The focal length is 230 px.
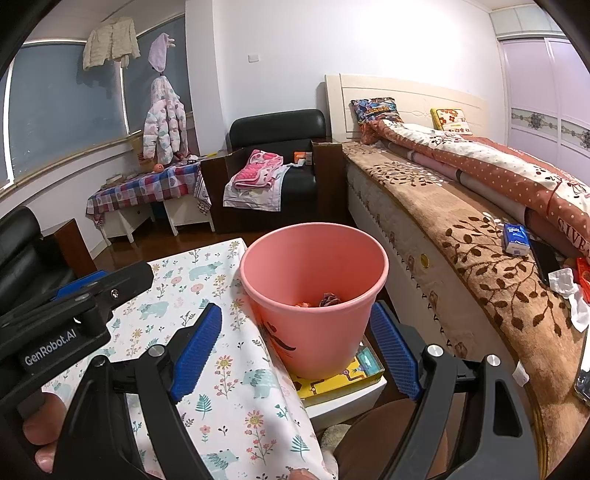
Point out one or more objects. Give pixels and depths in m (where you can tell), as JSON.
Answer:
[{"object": "pink bin", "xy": [313, 295], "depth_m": 0.485}, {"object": "blue tissue pack", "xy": [516, 240]}]

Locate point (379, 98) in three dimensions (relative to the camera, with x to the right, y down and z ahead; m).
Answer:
(0.692, -1.200, 1.517)

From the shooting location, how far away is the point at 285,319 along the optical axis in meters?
0.267

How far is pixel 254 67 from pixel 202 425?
2.264 meters

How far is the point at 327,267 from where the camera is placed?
0.460 meters

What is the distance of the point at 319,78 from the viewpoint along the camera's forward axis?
1.610 m

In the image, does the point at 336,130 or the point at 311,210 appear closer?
the point at 311,210

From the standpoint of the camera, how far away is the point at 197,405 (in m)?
0.180

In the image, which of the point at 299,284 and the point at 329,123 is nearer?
the point at 299,284

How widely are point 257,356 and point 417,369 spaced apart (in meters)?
0.201

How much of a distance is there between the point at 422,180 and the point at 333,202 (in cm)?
76.4

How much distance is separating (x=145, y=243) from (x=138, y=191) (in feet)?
1.558

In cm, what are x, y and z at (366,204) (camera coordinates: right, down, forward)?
(33.1, -18.6, 102.4)

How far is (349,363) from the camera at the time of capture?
1.307 feet

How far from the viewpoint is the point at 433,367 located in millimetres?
67

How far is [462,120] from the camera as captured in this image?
1.431 meters

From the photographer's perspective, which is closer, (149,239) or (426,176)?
(426,176)

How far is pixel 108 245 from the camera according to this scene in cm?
170.9
